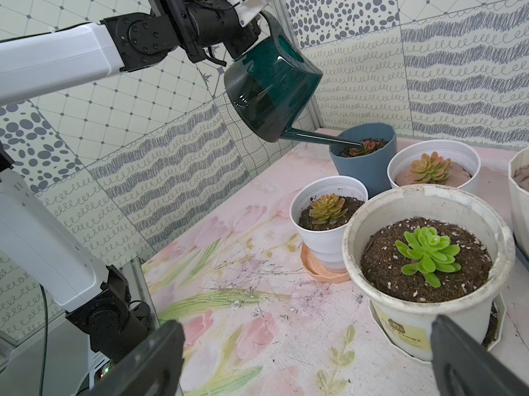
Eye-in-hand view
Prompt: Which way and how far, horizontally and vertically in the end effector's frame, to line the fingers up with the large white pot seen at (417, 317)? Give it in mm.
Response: Right by 101mm / down by 116mm

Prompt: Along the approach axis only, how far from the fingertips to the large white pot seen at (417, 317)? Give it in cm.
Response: About 9.5cm

